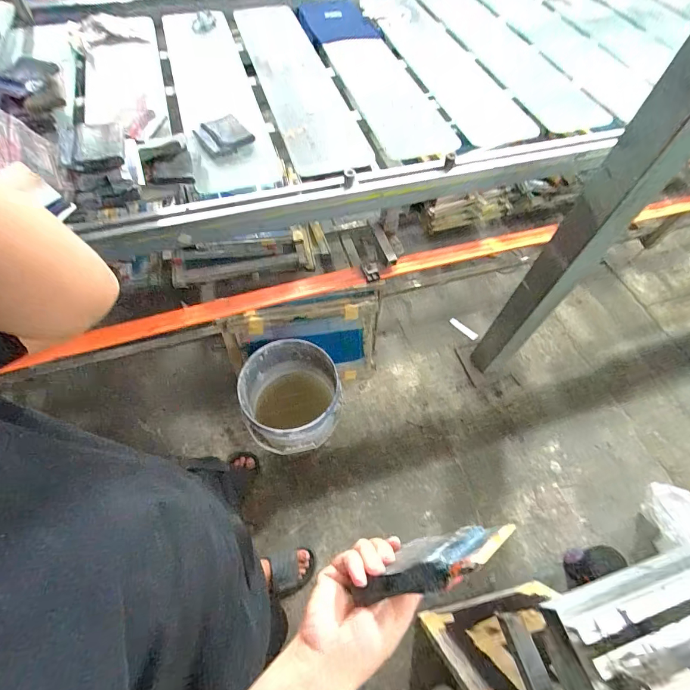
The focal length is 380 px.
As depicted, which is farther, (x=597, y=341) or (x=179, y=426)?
(x=597, y=341)

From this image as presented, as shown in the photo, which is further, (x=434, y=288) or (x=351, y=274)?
(x=434, y=288)

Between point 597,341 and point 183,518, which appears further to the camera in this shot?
point 597,341

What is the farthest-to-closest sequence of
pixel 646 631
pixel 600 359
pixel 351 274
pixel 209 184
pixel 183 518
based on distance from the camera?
pixel 600 359 → pixel 351 274 → pixel 209 184 → pixel 646 631 → pixel 183 518

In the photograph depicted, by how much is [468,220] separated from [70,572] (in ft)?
5.647

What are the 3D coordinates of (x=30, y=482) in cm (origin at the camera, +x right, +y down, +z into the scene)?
(-21.7, 9.5, 25.9)

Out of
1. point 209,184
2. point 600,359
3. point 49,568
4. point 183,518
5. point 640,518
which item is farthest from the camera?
point 600,359

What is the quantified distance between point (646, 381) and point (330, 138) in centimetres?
154.8

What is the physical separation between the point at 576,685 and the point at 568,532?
0.918 metres

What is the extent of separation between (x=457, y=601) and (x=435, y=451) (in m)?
0.444

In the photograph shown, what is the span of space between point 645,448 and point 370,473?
1.032 meters

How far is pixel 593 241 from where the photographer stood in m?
0.944

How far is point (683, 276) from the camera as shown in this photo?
1.871 meters

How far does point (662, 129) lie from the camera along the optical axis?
28.92 inches

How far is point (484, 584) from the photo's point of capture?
1.153 meters

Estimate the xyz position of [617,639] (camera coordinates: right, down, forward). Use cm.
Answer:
(31.4, 33.9, 43.2)

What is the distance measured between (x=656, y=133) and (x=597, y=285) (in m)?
1.179

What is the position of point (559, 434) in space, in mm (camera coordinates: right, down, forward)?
(800, 334, 1397)

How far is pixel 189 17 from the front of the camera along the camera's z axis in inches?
49.26

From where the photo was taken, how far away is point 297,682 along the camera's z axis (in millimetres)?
289

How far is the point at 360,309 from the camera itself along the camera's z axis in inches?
48.54

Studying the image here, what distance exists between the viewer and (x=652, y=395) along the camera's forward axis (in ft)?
4.912

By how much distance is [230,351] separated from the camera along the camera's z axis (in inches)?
50.97
